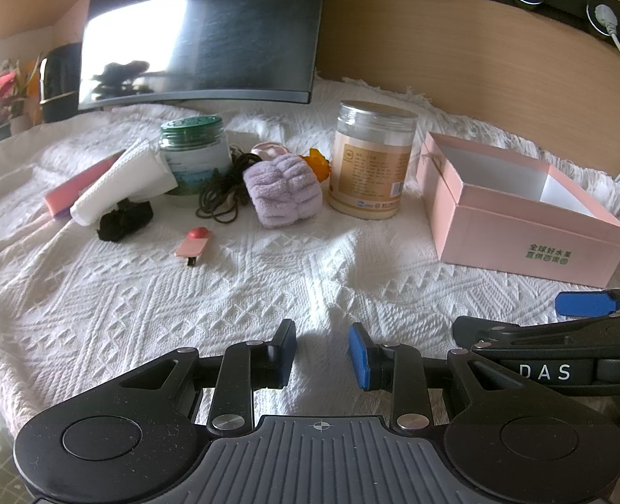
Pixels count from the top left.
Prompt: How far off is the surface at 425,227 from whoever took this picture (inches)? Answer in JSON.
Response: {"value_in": 11}

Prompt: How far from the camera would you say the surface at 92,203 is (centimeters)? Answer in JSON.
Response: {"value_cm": 23}

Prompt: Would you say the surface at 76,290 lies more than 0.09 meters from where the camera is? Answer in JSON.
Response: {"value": true}

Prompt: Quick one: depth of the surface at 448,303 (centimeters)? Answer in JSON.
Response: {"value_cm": 20}

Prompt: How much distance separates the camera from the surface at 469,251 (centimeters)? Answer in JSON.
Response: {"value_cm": 23}

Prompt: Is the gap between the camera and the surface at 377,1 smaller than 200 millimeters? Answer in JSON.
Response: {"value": false}

